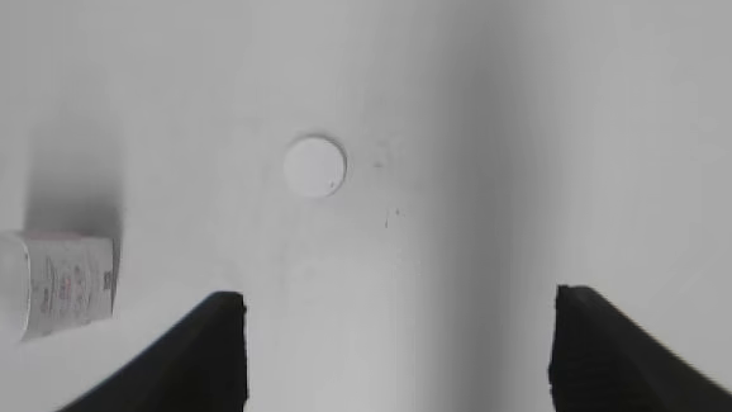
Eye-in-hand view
Where's the cap @ (313,166) relative to the claw, left or right?
Left.
tcp to the cap @ (313,166) along the approach axis, how far
26.6 cm.
